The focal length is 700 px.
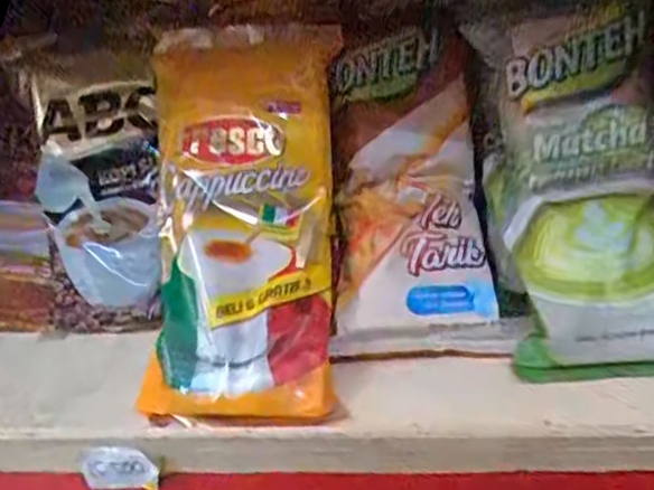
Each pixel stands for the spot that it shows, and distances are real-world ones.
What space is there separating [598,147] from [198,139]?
260 mm

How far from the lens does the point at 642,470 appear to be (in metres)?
0.40

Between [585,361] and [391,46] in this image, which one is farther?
[391,46]

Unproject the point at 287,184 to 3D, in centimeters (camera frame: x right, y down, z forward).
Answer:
(-2.6, -4.0, 46.4)

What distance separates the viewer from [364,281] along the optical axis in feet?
1.52

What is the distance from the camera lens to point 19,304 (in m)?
0.54

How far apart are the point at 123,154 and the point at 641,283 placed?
36.4cm

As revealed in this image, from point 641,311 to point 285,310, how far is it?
0.22 m

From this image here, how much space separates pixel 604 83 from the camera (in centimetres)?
44.0

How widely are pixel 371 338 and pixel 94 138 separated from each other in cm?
24.9

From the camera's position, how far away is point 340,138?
49.5 centimetres

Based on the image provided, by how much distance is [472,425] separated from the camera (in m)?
0.41

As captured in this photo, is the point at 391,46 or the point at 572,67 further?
the point at 391,46

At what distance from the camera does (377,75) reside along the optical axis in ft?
1.63

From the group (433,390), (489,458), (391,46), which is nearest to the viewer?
(489,458)

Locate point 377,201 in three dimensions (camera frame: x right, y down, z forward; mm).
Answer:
(36, -31, 499)

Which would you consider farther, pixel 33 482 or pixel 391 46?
pixel 391 46

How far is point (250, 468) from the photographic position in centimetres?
41.9

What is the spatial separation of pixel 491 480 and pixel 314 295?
0.15 metres

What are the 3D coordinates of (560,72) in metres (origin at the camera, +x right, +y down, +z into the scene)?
(0.149, -0.110, 0.447)

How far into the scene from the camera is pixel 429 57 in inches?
19.51

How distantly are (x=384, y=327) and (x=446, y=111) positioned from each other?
0.16 metres

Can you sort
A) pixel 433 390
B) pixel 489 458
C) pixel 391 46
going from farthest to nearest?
pixel 391 46
pixel 433 390
pixel 489 458
